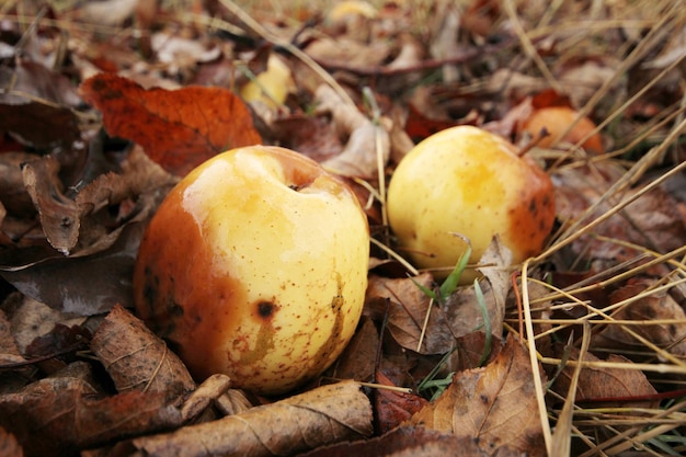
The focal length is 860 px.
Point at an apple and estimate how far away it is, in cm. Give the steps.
Pixel: (254, 269)
Edge pixels: (221, 372), (294, 152)
Apparent span = √((294 − 221)² + (372 − 152)²) = 232 px
True span ≈ 6.6 cm
Distance = focal length × true span ÷ apparent span = 860 × 6.6 ÷ 232 = 24.5 cm
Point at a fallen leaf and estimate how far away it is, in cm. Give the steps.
Pixel: (172, 120)
Edge pixels: (82, 95), (260, 139)
Apparent span = √((260 − 82)² + (139 − 95)²) = 183 px
True span ≈ 6.6 cm
Distance = focal length × true span ÷ apparent span = 860 × 6.6 ÷ 183 = 31.0 cm
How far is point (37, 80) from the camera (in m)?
0.359
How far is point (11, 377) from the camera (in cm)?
24.1
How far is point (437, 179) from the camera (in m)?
0.298
